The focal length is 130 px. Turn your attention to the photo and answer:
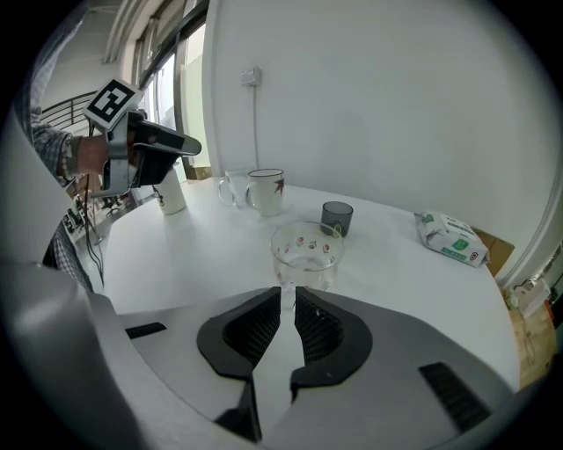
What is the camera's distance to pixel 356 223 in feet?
0.90

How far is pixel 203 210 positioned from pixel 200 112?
135.0 centimetres

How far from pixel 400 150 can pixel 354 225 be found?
0.39 meters

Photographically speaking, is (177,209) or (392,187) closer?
(177,209)

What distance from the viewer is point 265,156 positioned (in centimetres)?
61.2

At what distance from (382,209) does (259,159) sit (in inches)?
23.07

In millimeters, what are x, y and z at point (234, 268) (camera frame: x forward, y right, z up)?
(185, -76, -68)

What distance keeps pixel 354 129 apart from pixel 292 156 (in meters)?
0.28

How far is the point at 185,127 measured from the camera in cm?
111.1

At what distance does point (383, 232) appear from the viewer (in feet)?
0.79

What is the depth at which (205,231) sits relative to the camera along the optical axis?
0.27 m

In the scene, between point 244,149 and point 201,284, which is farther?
point 244,149

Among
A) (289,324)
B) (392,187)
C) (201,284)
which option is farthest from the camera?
(392,187)

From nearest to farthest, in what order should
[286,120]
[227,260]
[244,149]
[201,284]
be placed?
[201,284] → [227,260] → [286,120] → [244,149]

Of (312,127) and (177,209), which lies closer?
(177,209)

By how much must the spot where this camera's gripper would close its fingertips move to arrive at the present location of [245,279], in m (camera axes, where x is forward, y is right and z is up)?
(0.062, -0.047, -0.024)

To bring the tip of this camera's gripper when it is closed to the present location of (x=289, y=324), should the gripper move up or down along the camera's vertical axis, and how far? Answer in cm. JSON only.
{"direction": "down", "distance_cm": 6.0}

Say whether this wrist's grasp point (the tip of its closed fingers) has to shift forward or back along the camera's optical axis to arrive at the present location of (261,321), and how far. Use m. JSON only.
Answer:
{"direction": "back", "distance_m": 0.029}

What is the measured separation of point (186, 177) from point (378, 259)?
6.585 ft

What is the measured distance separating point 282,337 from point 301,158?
0.59 m

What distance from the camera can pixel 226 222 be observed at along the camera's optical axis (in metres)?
0.29

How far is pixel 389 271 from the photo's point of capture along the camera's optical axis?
16.4cm

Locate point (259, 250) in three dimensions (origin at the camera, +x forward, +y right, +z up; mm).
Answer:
(218, -45, -45)

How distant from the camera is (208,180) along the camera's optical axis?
683 mm

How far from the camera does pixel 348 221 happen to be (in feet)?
0.71

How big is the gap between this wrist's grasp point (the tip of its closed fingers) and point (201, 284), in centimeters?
12.7

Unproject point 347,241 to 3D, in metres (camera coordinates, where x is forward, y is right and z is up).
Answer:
(0.227, 0.111, -0.033)
